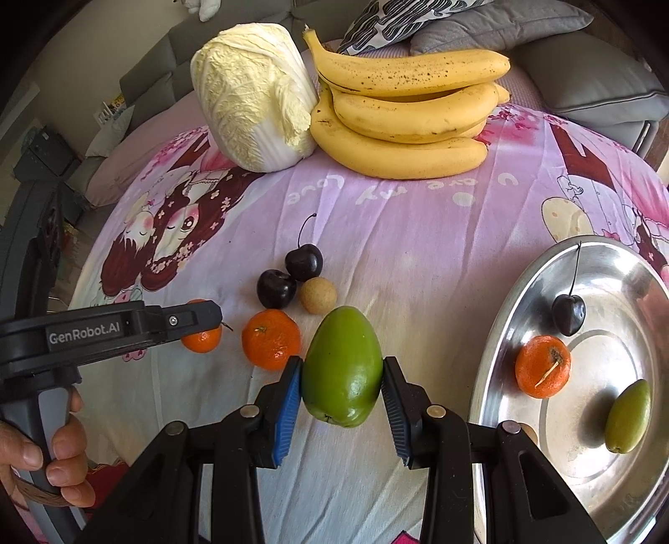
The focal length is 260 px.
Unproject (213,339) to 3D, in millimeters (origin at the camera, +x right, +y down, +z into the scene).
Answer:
(-84, 29, 155)

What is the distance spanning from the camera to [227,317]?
0.201 meters

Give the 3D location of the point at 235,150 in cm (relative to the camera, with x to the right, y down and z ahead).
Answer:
(-10.6, -14.7, 21.6)

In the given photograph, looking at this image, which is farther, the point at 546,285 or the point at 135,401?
the point at 135,401

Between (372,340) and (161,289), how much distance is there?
0.839 feet

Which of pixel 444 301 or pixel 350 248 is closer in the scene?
pixel 444 301

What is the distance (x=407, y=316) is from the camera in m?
0.163

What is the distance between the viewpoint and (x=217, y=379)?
0.181 metres

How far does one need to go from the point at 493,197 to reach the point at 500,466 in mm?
199

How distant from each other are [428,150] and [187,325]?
226 mm

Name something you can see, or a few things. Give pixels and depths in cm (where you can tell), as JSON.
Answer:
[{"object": "longan", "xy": [319, 295], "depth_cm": 17.0}, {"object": "pink cartoon-print cloth", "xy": [418, 251], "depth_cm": 17.7}, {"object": "cherry", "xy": [568, 314]}, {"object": "green oval fruit", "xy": [342, 373], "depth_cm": 10.0}, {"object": "steel plate", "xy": [494, 335], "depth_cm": 11.5}, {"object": "napa cabbage", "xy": [255, 101], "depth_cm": 15.6}]

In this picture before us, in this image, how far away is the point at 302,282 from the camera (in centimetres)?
19.2

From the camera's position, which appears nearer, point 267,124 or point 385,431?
point 385,431

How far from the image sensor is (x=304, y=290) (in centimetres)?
17.3

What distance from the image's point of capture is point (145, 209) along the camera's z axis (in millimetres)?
314

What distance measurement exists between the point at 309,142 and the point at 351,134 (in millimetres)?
57

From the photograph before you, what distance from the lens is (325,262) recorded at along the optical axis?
0.643 feet

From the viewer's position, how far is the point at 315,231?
209 millimetres
